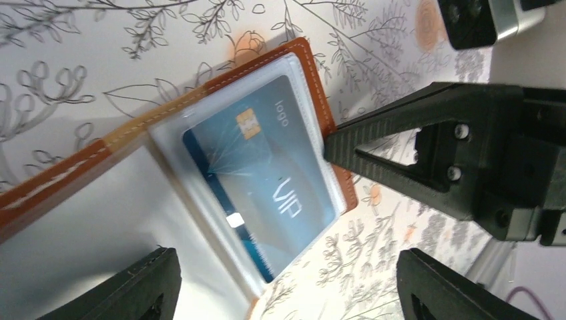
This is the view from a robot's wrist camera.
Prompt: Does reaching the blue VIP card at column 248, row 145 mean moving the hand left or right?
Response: Hmm, left.

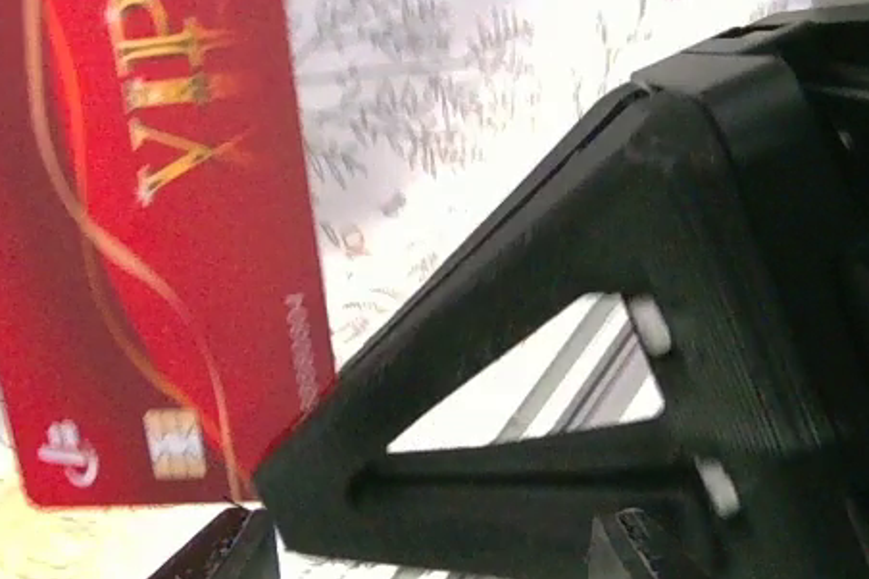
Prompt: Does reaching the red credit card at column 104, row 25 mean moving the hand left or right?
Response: Hmm, left.

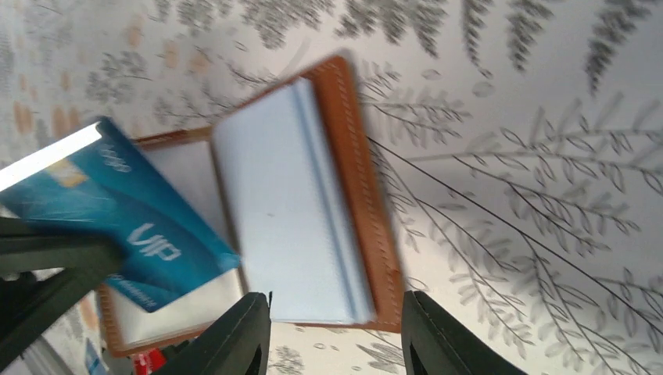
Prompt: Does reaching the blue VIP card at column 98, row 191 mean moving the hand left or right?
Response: Hmm, left.

